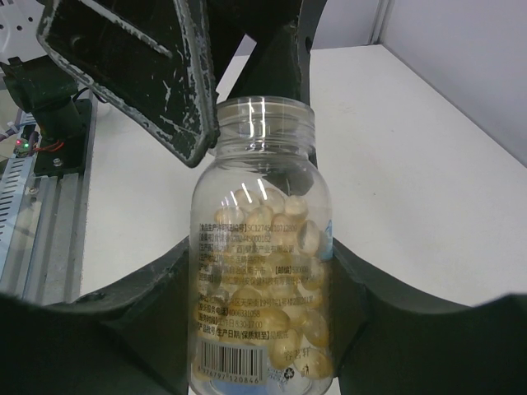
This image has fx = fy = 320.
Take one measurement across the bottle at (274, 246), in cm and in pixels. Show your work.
Real size ≈ 4.6 cm
Endpoints: (190, 246), (331, 246)
Size in pixels = 331 − 190 = 141 px
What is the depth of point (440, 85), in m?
0.724
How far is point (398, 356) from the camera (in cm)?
6.1
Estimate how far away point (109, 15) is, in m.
0.110
